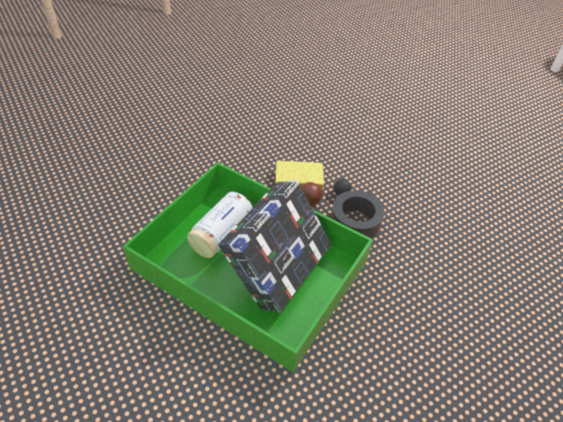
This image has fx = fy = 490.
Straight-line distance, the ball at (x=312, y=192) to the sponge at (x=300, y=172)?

Roughly 0.091 metres.

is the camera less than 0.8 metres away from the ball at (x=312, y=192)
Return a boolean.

False

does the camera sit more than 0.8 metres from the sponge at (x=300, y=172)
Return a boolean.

True

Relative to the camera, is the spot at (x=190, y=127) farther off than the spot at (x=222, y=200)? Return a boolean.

True

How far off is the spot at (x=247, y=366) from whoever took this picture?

Roughly 0.893 metres.

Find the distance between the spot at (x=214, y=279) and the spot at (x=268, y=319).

Roughly 0.143 metres.

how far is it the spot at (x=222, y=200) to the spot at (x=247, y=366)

Roughly 0.357 metres.

